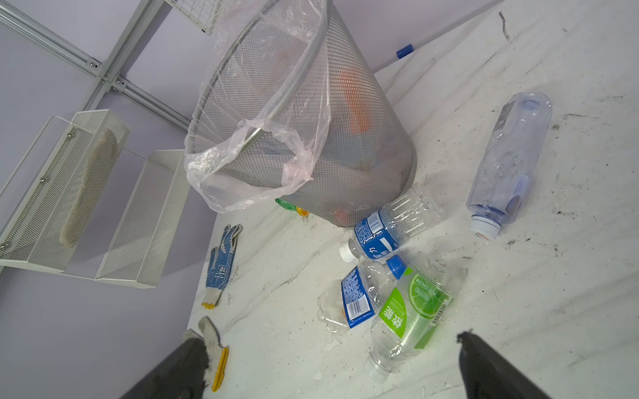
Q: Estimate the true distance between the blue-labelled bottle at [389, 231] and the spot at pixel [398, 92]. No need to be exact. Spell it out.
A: Thirty-one centimetres
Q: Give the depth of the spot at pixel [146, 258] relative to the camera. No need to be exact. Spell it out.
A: Sixty-one centimetres
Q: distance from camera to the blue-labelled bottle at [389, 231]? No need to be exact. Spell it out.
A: Thirty-eight centimetres
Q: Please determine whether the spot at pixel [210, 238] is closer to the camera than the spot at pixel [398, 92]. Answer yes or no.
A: No
